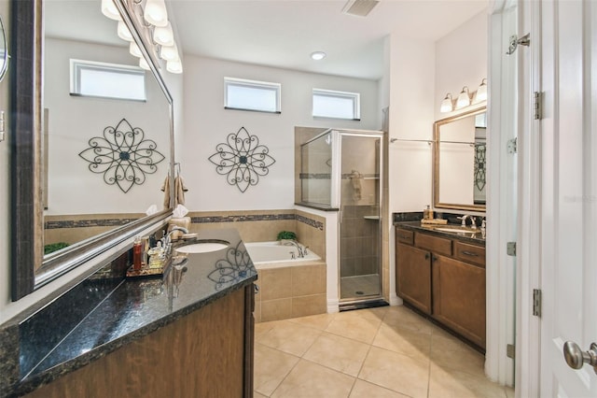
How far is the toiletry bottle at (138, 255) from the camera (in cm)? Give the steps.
Edge pixels: (137, 238), (137, 271)
Actual span ≈ 14.5 cm
Span in the image = 271 − 238 = 33 px
Focal length ≈ 270 px
Depth = focal length × actual span ÷ span in the image = 270 × 14.5 ÷ 33 = 118.6 cm
